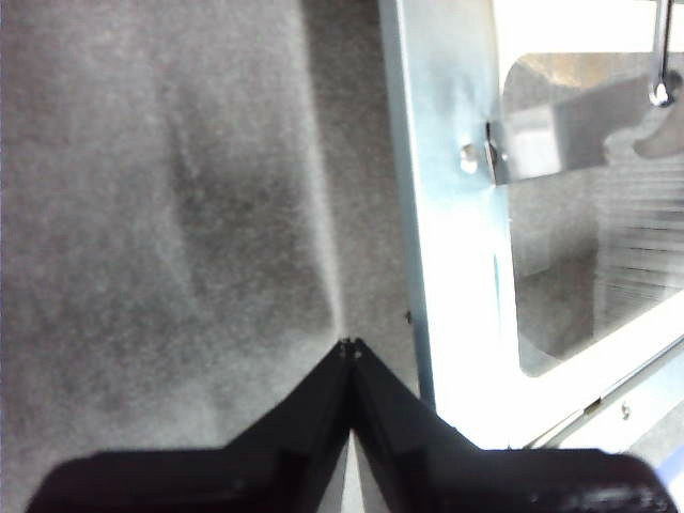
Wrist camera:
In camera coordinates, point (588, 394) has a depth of 15.9 cm.
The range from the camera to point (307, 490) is 7.2 cm.
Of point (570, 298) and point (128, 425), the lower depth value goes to point (128, 425).
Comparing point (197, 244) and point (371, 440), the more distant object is point (197, 244).
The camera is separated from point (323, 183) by 13.9 cm.
